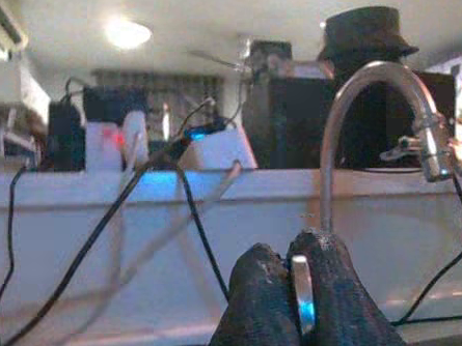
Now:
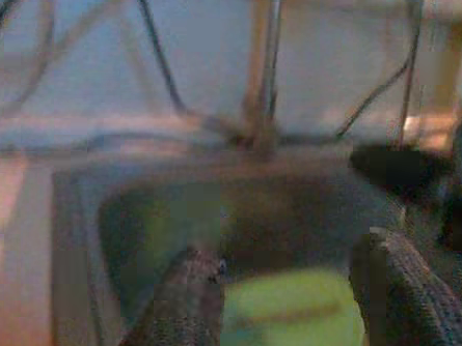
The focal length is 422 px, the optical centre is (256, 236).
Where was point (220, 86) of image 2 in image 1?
hidden
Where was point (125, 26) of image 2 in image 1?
[185, 247]
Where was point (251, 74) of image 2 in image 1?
hidden
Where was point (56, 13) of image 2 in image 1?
[124, 246]
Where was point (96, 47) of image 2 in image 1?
[159, 268]
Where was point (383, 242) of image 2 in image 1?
on the gripper
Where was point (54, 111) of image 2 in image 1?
[119, 330]
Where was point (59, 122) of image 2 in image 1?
[123, 341]
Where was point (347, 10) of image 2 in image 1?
[396, 202]
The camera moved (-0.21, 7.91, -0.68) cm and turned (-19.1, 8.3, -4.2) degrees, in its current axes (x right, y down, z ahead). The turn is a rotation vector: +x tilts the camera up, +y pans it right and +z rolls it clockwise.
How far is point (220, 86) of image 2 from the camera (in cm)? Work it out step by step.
Match in image 1: hidden, so can't triangulate
Depth by eye ≈ 54.1 cm
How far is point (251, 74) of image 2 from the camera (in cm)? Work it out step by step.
Match in image 1: hidden, so can't triangulate
Depth by eye ≈ 54.8 cm
